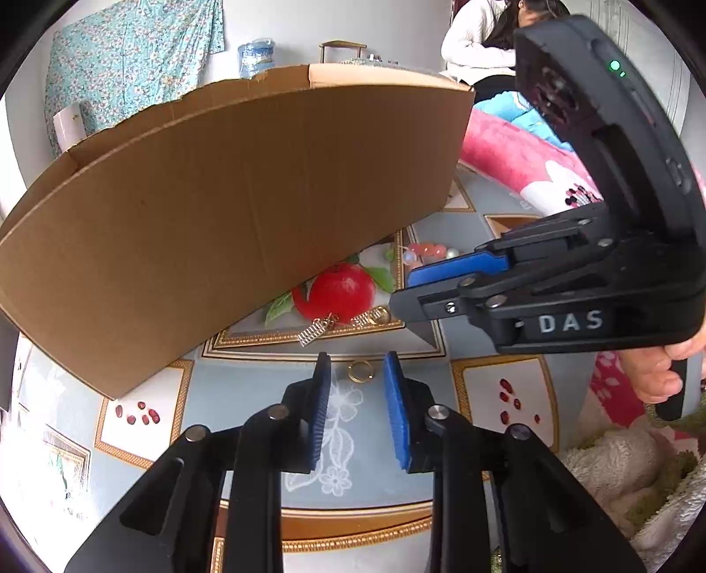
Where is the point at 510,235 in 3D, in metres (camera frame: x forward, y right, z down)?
(0.130, 0.087, -0.035)

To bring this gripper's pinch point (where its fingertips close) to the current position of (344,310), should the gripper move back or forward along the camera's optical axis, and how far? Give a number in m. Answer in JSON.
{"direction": "forward", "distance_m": 0.024}

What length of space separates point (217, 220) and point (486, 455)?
0.408 ft

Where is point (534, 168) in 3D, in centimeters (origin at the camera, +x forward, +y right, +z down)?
(28.2, 24.9, -17.9)

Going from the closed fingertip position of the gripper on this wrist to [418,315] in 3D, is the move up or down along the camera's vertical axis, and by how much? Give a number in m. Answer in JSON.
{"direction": "up", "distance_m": 0.026}

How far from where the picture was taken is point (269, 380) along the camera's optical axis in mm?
127

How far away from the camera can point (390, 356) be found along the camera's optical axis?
0.115m

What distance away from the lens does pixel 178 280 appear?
98mm

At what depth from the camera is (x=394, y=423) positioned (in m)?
0.091

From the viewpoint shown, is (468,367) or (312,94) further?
(468,367)

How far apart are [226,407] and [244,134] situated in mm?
120

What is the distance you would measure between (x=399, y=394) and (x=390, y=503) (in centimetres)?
5.5

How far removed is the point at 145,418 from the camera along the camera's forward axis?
10.5cm

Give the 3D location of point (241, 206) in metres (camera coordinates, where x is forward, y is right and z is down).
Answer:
(0.098, -0.045, -0.037)

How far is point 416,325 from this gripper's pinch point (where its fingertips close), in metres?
0.045

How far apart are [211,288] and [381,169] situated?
0.109 meters

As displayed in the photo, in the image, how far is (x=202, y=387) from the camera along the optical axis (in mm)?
120

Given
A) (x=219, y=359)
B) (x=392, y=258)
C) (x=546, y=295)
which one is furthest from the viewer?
(x=392, y=258)

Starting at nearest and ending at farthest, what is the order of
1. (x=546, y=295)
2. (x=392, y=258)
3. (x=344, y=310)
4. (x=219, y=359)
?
(x=546, y=295) < (x=219, y=359) < (x=344, y=310) < (x=392, y=258)

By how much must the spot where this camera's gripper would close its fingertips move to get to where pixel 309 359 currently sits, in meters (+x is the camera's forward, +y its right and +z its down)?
(0.004, -0.022, -0.004)

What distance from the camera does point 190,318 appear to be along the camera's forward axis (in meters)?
0.117

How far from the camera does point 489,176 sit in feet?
0.907

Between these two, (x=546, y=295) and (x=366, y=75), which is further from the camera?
(x=366, y=75)

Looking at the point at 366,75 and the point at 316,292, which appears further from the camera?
the point at 366,75

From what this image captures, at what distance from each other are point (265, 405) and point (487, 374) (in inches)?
4.54

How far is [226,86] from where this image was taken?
198mm

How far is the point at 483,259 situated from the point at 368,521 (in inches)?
5.35
